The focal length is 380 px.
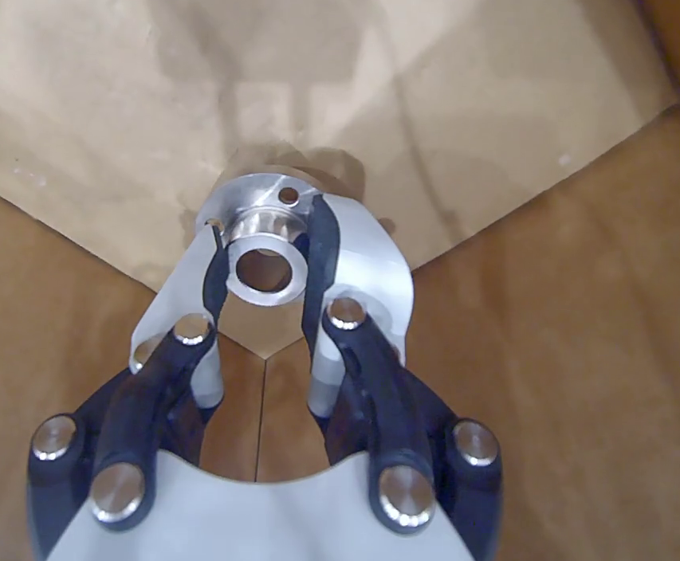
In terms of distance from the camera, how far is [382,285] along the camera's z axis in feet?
0.307

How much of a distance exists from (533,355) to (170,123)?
0.147 metres

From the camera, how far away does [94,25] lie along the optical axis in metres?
0.100

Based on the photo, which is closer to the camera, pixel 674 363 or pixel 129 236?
pixel 674 363

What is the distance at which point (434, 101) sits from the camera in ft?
0.424

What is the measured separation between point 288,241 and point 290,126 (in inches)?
1.86

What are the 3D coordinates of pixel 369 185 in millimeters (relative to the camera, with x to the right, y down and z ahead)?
(11, -37, 151)

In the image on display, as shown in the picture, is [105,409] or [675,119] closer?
[105,409]

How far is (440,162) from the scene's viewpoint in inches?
5.77

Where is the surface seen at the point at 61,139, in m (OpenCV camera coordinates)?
(-0.108, -0.054, 0.126)

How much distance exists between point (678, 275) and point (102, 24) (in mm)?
189

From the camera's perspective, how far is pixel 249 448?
0.190 metres

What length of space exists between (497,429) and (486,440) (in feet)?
0.185

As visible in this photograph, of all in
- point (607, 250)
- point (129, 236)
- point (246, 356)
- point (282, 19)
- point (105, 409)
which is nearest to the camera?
point (105, 409)

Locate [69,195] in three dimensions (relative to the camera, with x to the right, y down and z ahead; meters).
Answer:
(-0.117, -0.035, 0.144)

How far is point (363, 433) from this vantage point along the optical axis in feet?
0.251

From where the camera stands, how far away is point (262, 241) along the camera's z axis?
0.373ft

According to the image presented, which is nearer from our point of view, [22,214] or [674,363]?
[674,363]

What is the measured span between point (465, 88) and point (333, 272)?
8.4 centimetres

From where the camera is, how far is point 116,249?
0.167 meters

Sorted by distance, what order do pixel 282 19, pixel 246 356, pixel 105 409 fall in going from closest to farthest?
1. pixel 105 409
2. pixel 282 19
3. pixel 246 356

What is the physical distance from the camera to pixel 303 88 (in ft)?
0.400

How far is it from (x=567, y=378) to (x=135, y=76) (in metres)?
0.167
